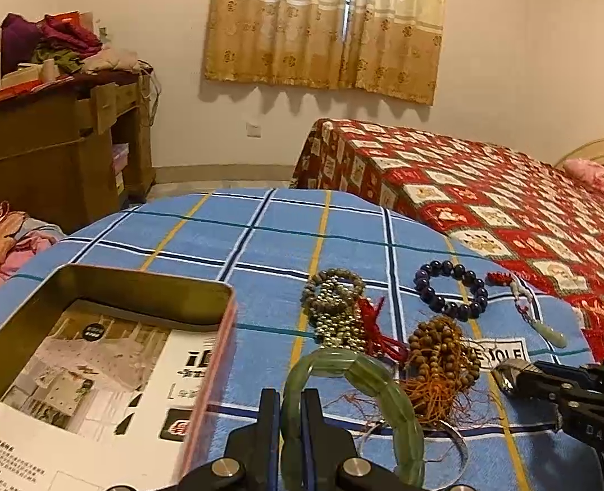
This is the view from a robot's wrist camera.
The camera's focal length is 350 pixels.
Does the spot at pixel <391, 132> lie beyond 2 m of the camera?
no
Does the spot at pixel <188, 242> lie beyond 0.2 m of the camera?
yes
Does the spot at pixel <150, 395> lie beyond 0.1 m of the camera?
yes
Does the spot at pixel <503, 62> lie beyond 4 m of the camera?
no
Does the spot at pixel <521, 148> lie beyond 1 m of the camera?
yes
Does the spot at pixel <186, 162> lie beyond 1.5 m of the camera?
yes
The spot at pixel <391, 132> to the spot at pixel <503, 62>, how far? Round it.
around 1.7 m
